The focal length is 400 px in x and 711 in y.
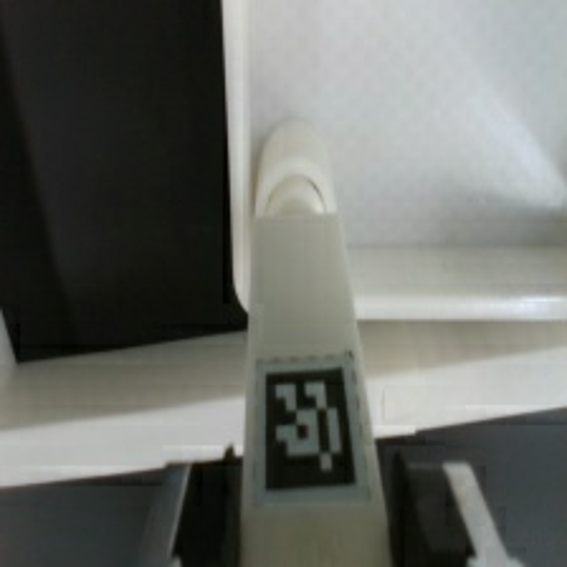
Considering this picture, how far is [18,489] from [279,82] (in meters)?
0.21

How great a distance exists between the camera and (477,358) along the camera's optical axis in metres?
0.18

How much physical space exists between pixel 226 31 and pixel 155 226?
74 millimetres

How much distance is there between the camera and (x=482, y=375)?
184 millimetres

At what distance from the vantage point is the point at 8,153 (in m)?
0.18

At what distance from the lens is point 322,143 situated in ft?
0.58

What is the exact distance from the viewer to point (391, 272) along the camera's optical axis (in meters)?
0.18

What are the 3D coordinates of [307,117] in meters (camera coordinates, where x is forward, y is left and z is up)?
(0.175, -0.009, 0.040)

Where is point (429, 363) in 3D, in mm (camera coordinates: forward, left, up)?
(185, -65, -22)

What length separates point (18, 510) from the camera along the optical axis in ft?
0.80

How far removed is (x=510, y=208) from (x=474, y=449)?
8.9 centimetres

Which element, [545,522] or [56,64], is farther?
[545,522]

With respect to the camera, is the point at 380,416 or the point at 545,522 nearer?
the point at 380,416

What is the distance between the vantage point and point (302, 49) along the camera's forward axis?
16.7cm

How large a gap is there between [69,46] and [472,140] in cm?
17.5

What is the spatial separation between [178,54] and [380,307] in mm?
107

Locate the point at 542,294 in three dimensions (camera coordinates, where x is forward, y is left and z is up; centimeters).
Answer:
(17.6, -11.2, -0.4)

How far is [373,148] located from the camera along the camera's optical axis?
180mm

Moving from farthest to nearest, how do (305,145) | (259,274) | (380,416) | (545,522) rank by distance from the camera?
(545,522) > (380,416) > (305,145) > (259,274)

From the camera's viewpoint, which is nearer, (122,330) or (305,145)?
(305,145)

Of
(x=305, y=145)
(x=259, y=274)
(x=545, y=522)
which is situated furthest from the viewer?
(x=545, y=522)

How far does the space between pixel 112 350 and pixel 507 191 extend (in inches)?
7.94

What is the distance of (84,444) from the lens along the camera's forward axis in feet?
0.62
